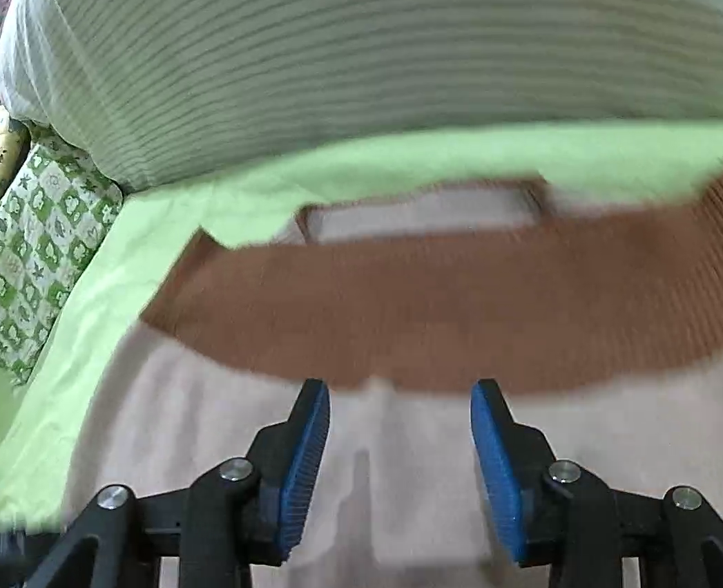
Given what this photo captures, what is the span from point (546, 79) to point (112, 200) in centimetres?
49.9

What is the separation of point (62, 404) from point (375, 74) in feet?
1.471

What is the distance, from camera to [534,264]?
183mm

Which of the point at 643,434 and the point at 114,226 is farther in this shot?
the point at 114,226

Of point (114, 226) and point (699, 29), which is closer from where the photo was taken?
point (699, 29)

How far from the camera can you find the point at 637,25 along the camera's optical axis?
15.1 cm

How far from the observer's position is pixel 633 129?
0.177 meters

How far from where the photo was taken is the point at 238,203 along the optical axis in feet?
1.053

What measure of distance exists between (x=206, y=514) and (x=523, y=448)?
0.220ft

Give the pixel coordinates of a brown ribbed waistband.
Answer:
[471,301]

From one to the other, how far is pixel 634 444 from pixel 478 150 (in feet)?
0.562

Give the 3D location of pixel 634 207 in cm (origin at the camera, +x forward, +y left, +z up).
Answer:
(16.9, -12.9, 4.1)

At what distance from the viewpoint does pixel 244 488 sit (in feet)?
0.250

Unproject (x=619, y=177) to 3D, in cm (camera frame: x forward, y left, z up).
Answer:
(17.7, -12.6, 5.8)

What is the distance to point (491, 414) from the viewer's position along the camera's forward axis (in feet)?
0.324

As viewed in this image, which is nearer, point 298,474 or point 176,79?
point 298,474

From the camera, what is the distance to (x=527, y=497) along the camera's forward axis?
0.236 feet

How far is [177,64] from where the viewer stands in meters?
0.287
